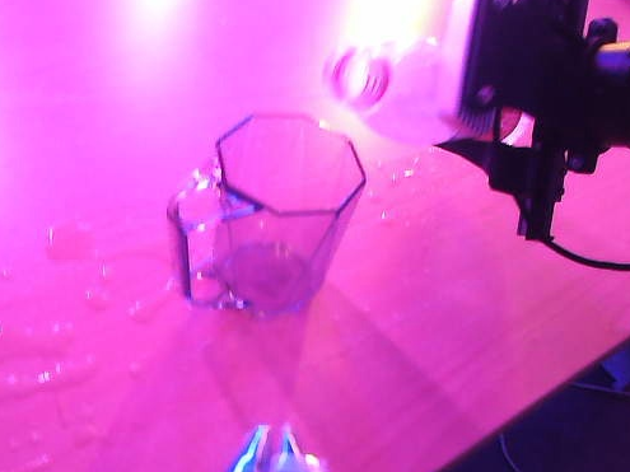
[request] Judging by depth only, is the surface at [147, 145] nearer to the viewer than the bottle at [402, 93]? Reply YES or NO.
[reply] NO.
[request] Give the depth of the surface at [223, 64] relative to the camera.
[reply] 21.2 inches.
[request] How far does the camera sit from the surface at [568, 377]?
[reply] 14.9 inches.
